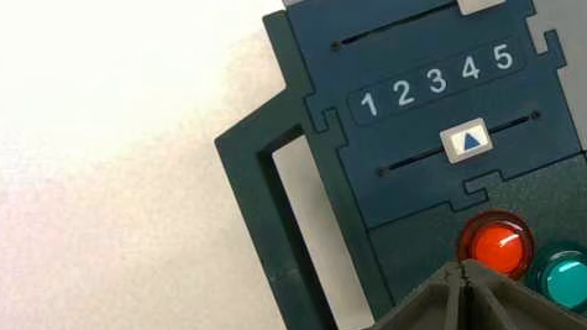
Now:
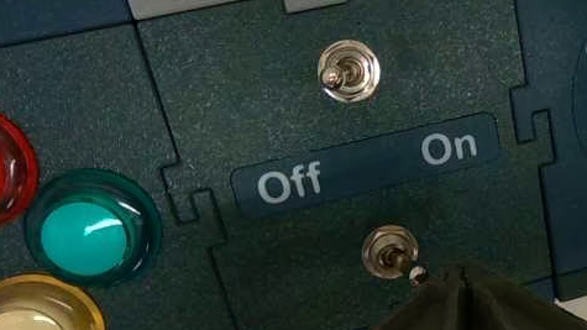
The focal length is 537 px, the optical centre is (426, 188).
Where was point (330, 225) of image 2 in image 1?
out of view
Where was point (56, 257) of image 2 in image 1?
[555, 296]
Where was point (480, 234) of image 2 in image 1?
out of view
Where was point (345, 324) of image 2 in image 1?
out of view
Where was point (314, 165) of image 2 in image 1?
out of view
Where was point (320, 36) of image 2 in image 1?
out of view
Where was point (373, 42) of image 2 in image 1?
out of view
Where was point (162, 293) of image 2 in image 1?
out of view
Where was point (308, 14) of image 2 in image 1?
out of view
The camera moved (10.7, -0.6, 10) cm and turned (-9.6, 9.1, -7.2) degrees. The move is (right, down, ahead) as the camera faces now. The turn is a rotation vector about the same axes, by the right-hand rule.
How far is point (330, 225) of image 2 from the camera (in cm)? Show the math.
Same point in image 1: out of view, so can't triangulate
Estimated depth ≈ 15.4 cm
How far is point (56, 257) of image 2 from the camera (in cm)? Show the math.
Same point in image 1: (555, 296)
Lens distortion: small
Corrected for the turn = (555, 296) rotated by (9.6, -9.1, 7.2) degrees = (457, 213)
Parallax in x = 457 - 56 = 401 px
Pixels from centre = 457 - 426 = 31 px
Depth = (focal length · move right - pixels from centre · move ahead) / parallax = (537 · 10.7 - 31 · 10) / 401 = (5745.9 - 310) / 401 = 5435.9 / 401 = 13.6 cm
